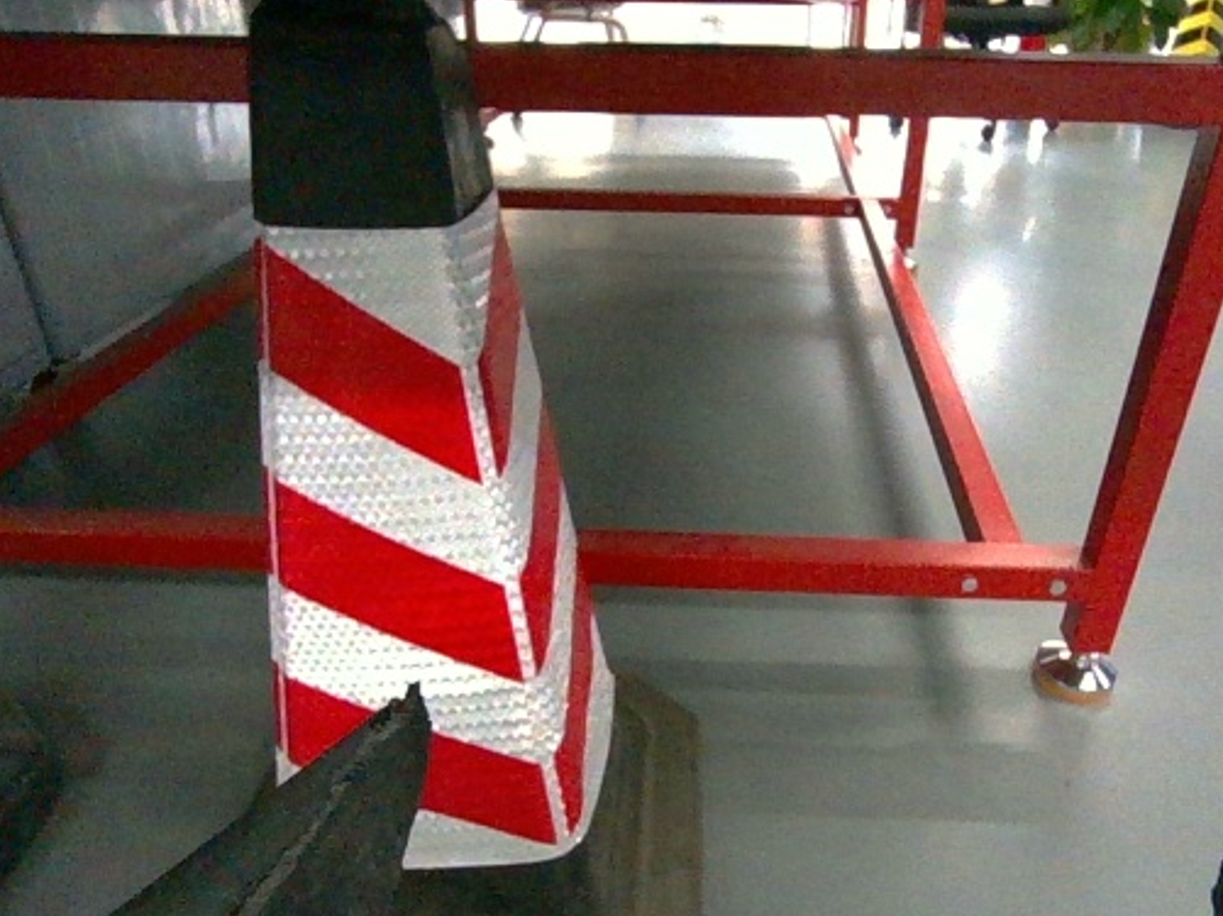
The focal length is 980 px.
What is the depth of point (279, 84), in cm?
45.4
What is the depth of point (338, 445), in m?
0.525
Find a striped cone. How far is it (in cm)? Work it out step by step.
Pixel: (425, 567)
Opposite edges: (262, 426), (542, 410)
Size in the image = √((542 - 262)² + (426 - 410)²) = 280 px
Real size ≈ 16.1 cm
Depth = focal length · real size / size in the image = 980 · 16.1 / 280 = 56.4 cm
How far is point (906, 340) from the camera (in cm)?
139.1
